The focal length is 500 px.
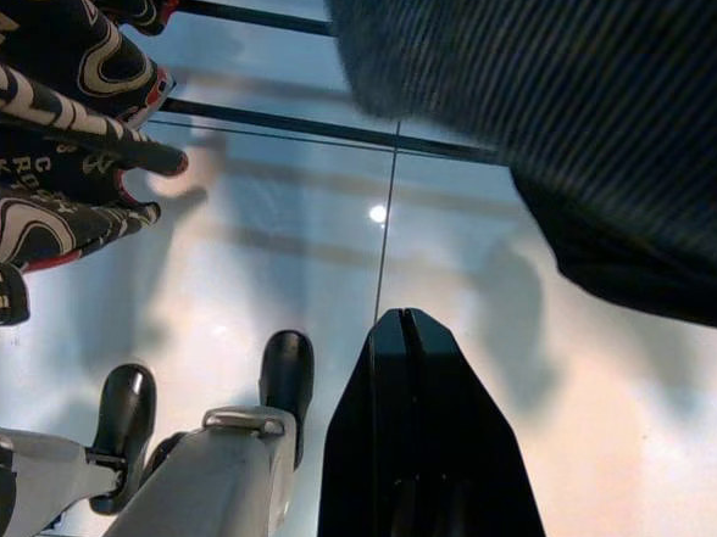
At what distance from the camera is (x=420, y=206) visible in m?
0.695

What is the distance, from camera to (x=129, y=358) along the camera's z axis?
0.676 m

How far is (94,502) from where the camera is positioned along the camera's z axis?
62.8cm

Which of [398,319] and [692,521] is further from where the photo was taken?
[692,521]

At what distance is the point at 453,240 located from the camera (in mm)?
697

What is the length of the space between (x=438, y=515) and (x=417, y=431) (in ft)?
0.036

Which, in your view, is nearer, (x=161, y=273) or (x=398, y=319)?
(x=398, y=319)

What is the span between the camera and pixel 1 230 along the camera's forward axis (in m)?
0.305

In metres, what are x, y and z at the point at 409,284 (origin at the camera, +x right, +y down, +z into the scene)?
(0.070, 0.022, 0.693)

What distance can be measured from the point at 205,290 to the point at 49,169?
0.312m

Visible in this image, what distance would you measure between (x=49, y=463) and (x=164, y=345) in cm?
23.8

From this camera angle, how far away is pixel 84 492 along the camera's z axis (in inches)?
21.09

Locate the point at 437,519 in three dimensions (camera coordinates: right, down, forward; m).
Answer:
(0.011, 0.034, 0.067)

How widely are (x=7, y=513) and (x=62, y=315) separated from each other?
332mm

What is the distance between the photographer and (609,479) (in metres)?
0.714

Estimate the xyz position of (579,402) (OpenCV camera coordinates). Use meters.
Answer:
(0.318, 0.193, 0.712)

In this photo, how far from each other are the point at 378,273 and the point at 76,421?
0.455 m

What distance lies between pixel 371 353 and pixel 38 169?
399mm

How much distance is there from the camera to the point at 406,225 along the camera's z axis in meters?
0.694

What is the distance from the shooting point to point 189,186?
683 mm

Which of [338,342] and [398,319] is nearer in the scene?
[398,319]
